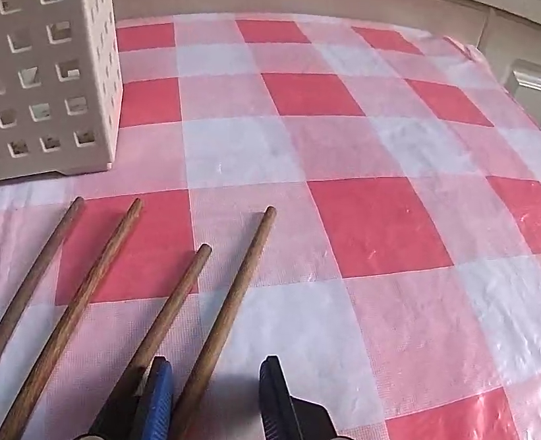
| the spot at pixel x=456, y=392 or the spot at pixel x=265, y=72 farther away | The spot at pixel x=265, y=72. |
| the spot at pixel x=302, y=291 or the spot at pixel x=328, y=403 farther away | The spot at pixel x=302, y=291. |
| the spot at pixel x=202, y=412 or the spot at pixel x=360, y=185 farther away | The spot at pixel x=360, y=185. |
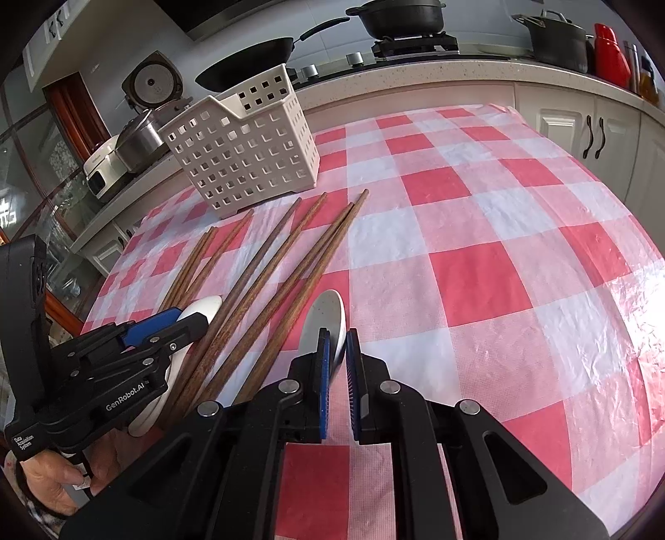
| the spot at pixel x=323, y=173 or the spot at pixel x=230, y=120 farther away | The spot at pixel x=323, y=173. |
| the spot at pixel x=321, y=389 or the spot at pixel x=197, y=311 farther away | The spot at pixel x=197, y=311. |
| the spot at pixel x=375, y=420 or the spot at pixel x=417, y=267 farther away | The spot at pixel x=417, y=267. |
